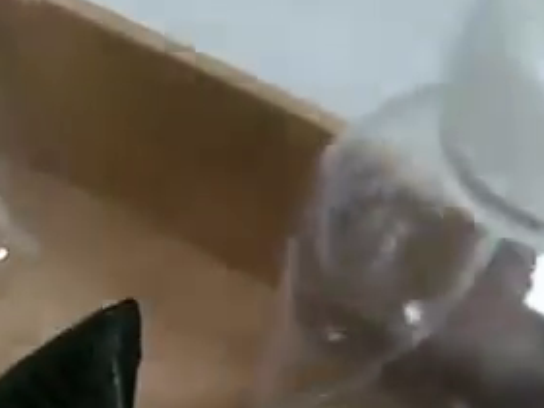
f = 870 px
Q: Give me the direct distance from the surface at (273, 47) to the surface at (194, 28). Use mm. Return JSON.
A: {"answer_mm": 21}
Q: Ranking the surface at (161, 0) and the surface at (227, 391) by distance from the camera, which comes out farther? Return JSON.
A: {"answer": "surface at (161, 0)"}
Q: I'd like the distance from the camera to the surface at (273, 47). Use mm. Return JSON.
A: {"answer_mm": 224}
Q: From where this photo was taken, how far away is the surface at (12, 262), in mm? Return JSON.
A: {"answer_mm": 185}
Q: How far is the surface at (16, 403) from me, looking through this camera, in mm? Return JSON.
A: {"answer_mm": 107}
Q: Estimate how far from the lens the surface at (293, 41) is. Use mm. Return JSON.
A: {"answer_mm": 226}
Q: how far between the surface at (16, 403) and the surface at (293, 41)
Use mm. Return JSON.
A: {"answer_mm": 142}
Q: Give the depth of the surface at (194, 28) relative to the camera. Use mm. Return JSON.
A: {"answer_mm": 225}
